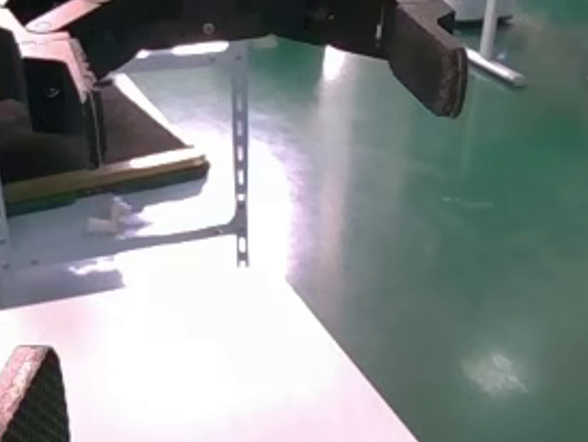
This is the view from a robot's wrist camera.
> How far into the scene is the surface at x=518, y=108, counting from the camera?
Estimated at 357.1 centimetres.
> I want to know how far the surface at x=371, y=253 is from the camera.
Somewhere near 260.0 centimetres.
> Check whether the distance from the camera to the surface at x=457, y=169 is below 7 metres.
yes
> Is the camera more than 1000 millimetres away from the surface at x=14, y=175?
yes
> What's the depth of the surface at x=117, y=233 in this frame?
179.7 centimetres or so.
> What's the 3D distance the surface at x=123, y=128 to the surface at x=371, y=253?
Just about 82.3 centimetres.
